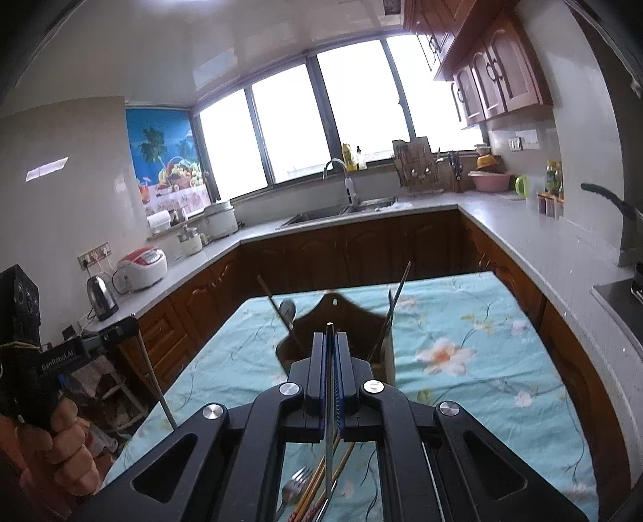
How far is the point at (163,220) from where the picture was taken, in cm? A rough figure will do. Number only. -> 159
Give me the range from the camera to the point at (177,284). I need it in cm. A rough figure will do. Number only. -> 113
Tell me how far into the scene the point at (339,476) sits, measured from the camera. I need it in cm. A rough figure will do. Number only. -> 25
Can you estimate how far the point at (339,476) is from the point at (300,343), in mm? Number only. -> 202
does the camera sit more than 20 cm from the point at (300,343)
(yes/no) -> yes
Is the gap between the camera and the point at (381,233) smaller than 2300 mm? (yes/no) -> yes
